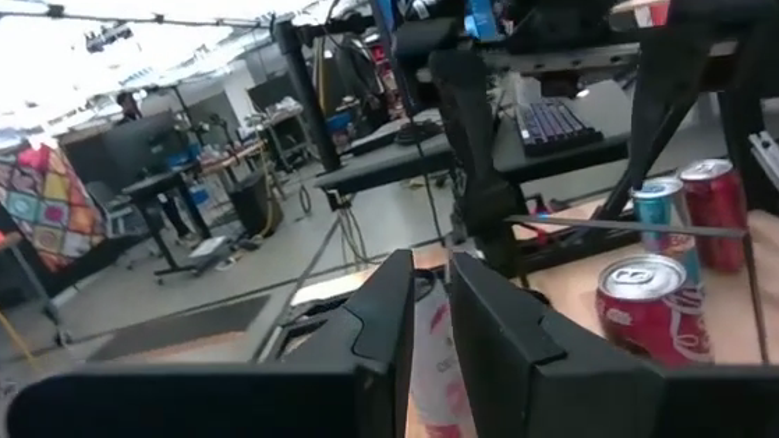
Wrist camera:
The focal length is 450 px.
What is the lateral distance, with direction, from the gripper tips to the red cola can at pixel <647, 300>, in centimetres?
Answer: right 15.2 cm
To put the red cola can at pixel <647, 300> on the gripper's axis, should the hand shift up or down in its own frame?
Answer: down
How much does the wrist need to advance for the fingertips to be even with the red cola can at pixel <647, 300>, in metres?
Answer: about 0.147 m
